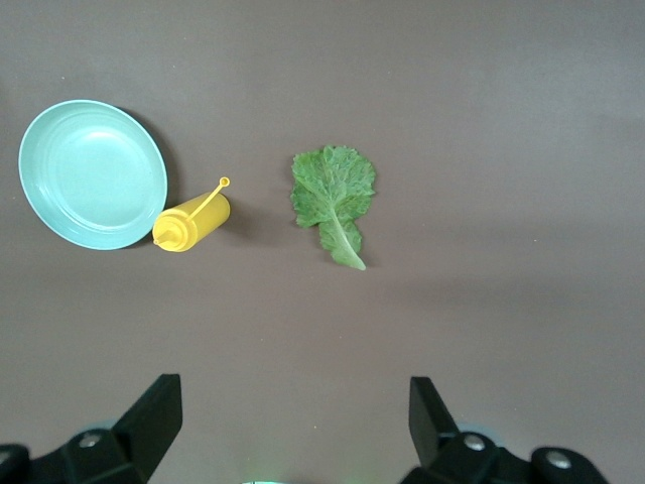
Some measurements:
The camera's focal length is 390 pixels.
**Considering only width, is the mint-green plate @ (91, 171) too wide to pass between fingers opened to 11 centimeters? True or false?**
true

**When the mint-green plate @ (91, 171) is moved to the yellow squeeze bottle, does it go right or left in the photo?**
right

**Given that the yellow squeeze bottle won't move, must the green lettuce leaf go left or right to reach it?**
left

